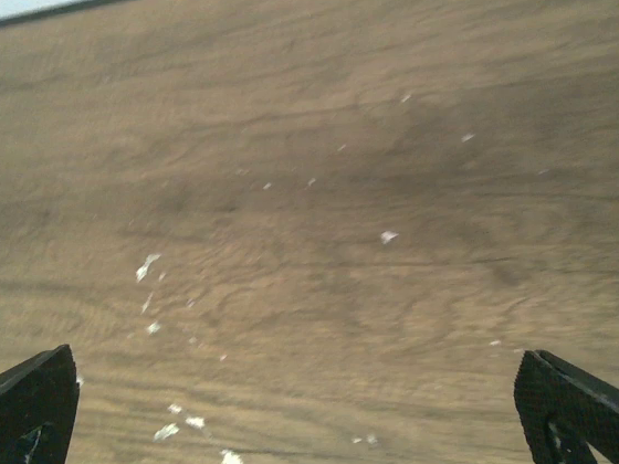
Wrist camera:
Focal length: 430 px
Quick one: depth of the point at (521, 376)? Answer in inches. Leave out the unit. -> 3.5
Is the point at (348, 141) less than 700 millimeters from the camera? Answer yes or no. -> Yes.
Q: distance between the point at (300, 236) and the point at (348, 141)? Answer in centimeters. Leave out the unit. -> 7.8
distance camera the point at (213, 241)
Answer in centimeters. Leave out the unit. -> 30.8
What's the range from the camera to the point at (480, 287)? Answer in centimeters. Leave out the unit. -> 25.2
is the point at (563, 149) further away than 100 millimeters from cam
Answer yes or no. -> Yes.
